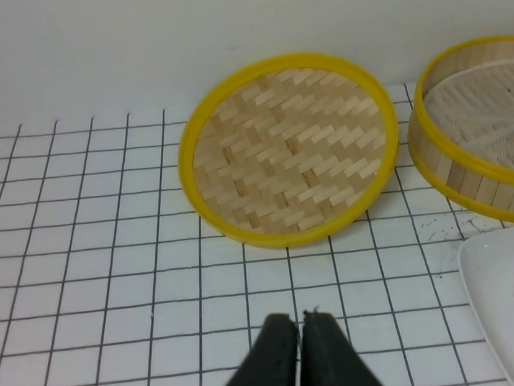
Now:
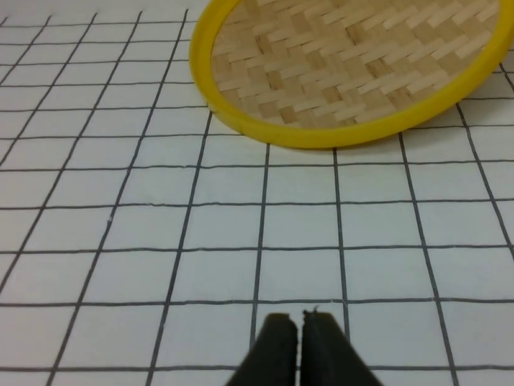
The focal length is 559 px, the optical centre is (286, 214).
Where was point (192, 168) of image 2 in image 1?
[196, 268]
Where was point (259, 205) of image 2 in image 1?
[244, 295]
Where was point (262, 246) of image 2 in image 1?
[250, 326]
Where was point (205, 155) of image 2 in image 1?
[202, 256]
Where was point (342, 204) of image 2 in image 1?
[295, 289]
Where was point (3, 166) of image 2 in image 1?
[67, 277]
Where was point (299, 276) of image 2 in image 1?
hidden
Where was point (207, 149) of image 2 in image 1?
[203, 251]
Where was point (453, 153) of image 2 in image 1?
[361, 243]
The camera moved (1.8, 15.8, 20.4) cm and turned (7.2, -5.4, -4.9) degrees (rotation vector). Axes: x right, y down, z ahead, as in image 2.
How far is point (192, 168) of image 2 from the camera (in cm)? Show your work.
Match in image 1: (196, 268)
Lens distortion: small
Without the rotation = (196, 268) rotated by (-7.2, 5.4, 4.9) degrees = (241, 333)
Shift in y = 333 - 168 = 165 px
Pixels from centre = 333 - 214 = 119 px
Depth = (focal length · move down - pixels from centre · move ahead) / shift = (559 · 15.8 - 119 · 20.4) / 165 = (8832.2 - 2427.6) / 165 = 6404.6 / 165 = 38.8 cm
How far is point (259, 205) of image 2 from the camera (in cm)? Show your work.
Match in image 1: (244, 295)
Lens distortion: small
Without the rotation = (244, 295) rotated by (-7.2, 5.4, 4.9) degrees = (286, 366)
Shift in y = 366 - 205 = 161 px
Pixels from centre = 366 - 214 = 152 px
Depth = (focal length · move down - pixels from centre · move ahead) / shift = (559 · 15.8 - 152 · 20.4) / 161 = (8832.2 - 3100.8) / 161 = 5731.4 / 161 = 35.6 cm
